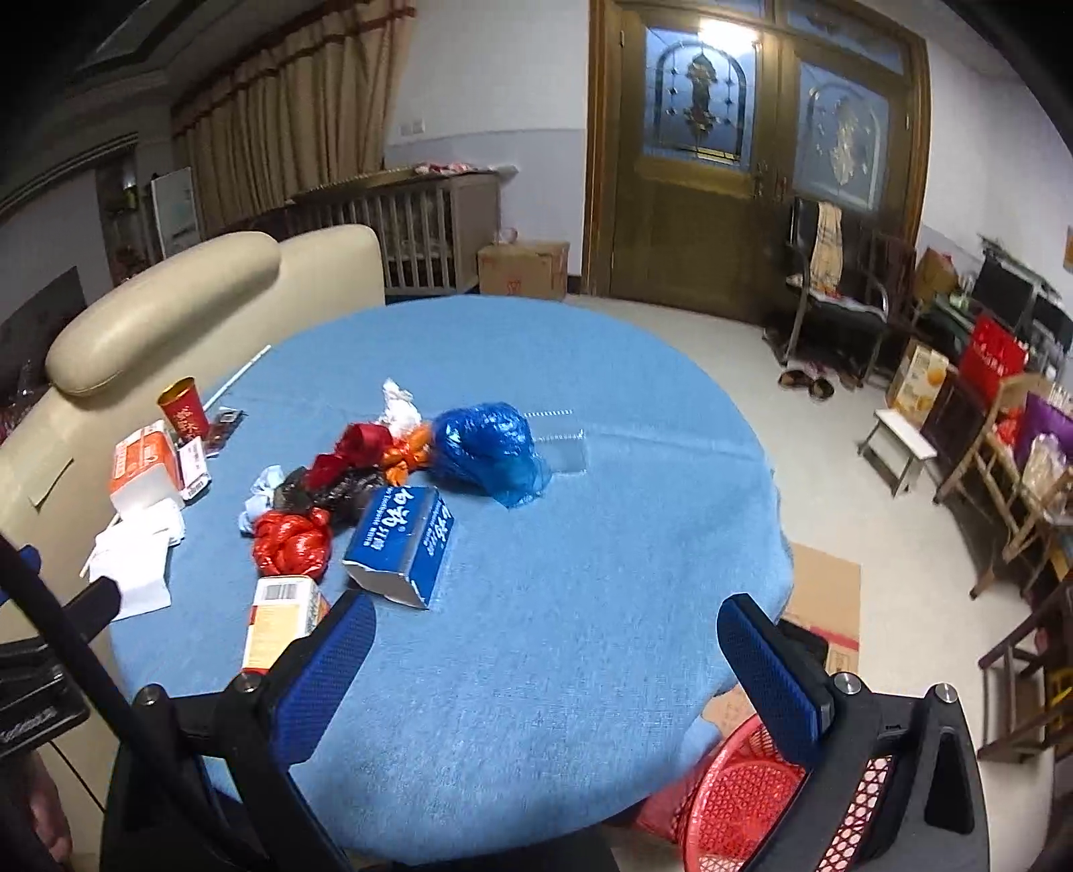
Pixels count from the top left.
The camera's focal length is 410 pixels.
Which half of the picture (left or right) would you mask so that the part of the red basket near <746, 788> stays visible?
left
To blur out the part of the red basket near <746, 788> for privacy, which half of the image should I blur, left or right?
right
